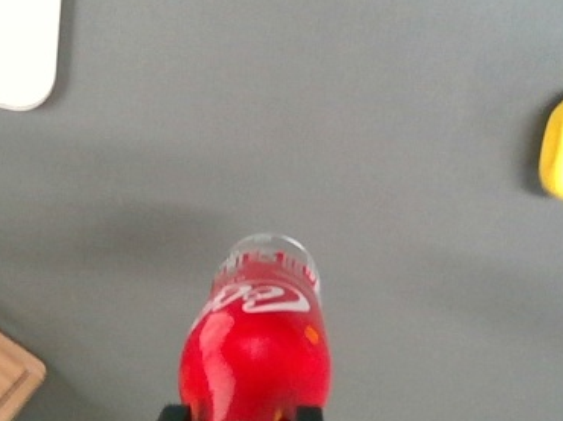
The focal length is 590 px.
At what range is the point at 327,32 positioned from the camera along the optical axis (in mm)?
469

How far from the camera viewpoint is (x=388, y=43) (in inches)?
18.47

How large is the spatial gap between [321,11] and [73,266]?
0.317 m

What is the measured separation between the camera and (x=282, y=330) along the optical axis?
7.27 inches

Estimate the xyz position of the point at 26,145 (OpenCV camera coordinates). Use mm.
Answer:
(-223, -57, 510)

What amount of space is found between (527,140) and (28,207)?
437 millimetres

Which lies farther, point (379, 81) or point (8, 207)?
point (8, 207)

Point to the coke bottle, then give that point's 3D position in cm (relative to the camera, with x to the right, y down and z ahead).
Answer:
[251, 368], at (-0.9, 4.6, 16.8)

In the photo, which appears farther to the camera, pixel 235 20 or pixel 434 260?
pixel 434 260

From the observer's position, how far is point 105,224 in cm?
52.9

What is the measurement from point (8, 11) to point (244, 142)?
8.54 inches

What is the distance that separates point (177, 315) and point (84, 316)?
0.092 m

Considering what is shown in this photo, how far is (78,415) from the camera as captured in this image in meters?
0.594

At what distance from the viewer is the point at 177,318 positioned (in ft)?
1.816

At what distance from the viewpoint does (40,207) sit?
0.527 meters

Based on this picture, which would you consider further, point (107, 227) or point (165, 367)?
point (165, 367)

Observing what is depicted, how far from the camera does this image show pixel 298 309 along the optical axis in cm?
20.1

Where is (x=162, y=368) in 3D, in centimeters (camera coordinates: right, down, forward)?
(-11.8, 15.7, 57.1)
